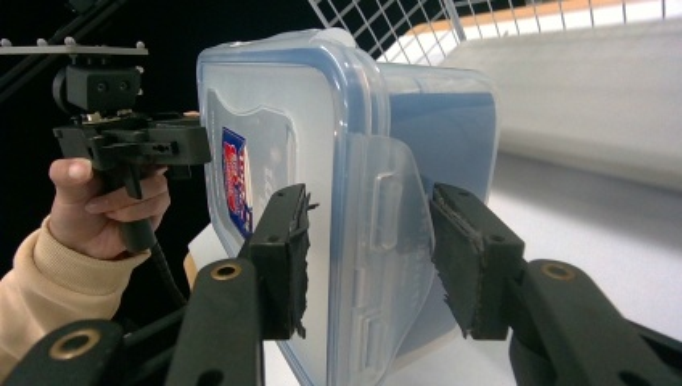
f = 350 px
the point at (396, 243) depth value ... 0.095 metres
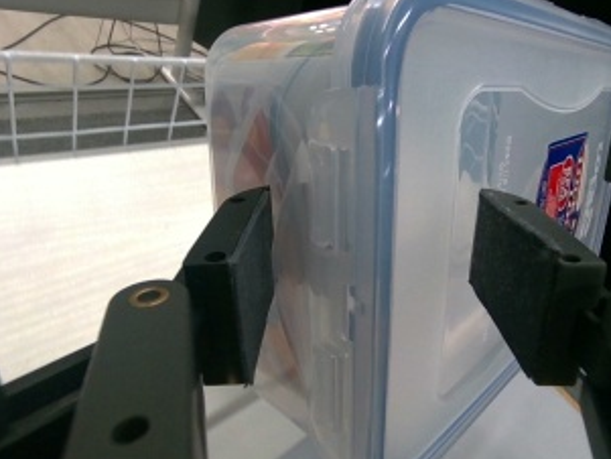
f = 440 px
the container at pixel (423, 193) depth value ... 0.113 metres
